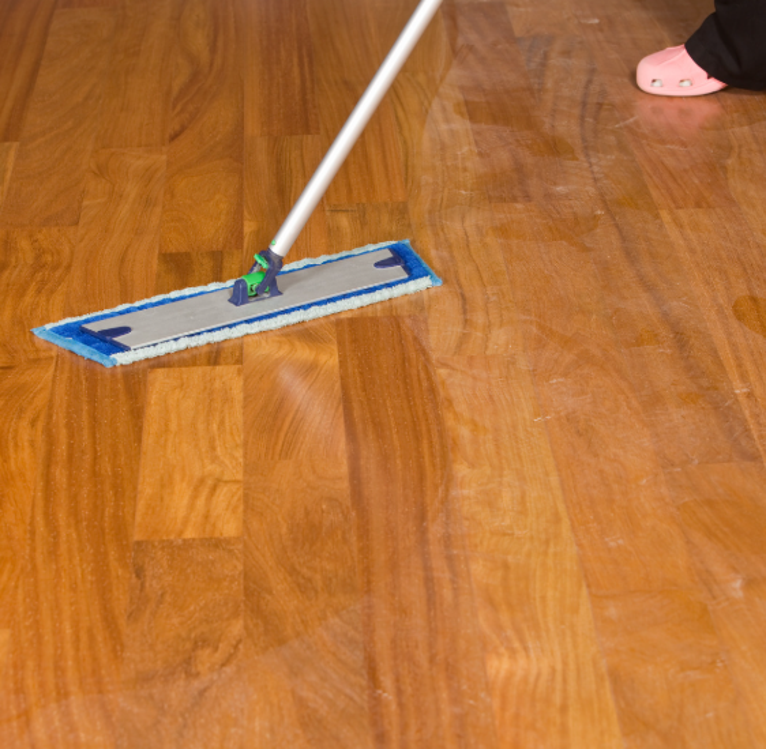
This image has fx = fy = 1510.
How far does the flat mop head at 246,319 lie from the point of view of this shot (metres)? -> 1.66 m
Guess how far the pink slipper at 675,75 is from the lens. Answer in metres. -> 2.10 m
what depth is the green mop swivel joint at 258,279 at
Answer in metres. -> 1.67 m
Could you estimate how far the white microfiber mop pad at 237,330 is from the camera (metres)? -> 1.65 m
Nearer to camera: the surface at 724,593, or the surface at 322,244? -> The surface at 724,593
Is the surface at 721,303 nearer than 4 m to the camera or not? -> Yes
